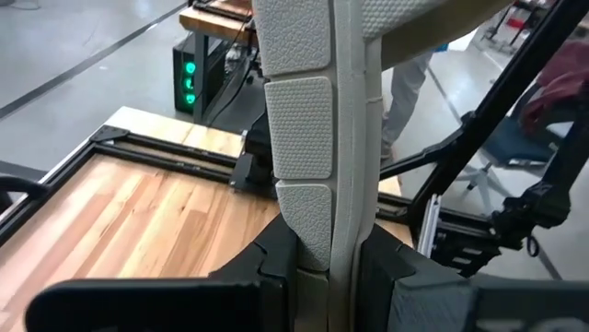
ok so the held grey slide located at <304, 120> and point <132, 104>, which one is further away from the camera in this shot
point <132, 104>
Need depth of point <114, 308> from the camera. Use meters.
0.035 meters
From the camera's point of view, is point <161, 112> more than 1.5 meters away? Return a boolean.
true
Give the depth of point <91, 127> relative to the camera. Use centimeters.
192.4 centimeters
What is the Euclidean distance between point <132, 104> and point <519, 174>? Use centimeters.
305.6 centimeters
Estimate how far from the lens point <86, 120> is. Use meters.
1.965 meters
